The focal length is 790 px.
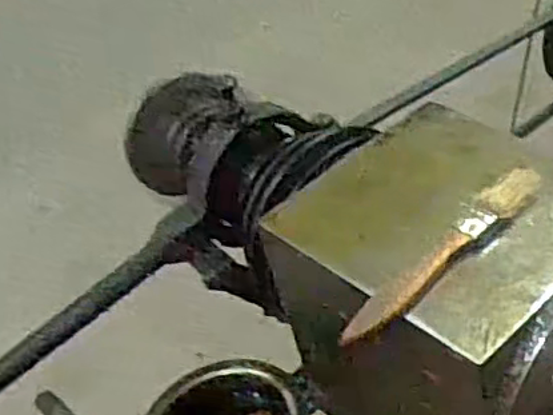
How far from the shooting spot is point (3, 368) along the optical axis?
1.864ft

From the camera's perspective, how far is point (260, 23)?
1341mm

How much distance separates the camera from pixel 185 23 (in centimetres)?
123.3

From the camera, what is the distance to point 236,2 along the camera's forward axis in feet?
4.245

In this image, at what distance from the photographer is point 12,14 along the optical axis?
38.05 inches

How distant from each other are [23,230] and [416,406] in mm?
613

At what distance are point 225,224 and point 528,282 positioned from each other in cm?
27.8

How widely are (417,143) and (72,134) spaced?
60.4cm

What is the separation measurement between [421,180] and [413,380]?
0.591ft

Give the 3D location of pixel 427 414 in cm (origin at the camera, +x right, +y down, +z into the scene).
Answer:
(11.4, 15.8, 59.1)

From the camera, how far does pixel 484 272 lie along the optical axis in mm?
403

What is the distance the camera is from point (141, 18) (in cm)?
115.7

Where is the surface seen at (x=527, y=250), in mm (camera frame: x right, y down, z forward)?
(133, 22, 408)

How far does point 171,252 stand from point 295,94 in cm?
78.5

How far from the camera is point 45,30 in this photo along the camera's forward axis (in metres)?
1.014

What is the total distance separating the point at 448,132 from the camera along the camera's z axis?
51.2 centimetres

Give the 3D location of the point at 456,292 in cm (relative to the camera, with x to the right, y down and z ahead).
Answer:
(9.2, 4.4, 39.8)
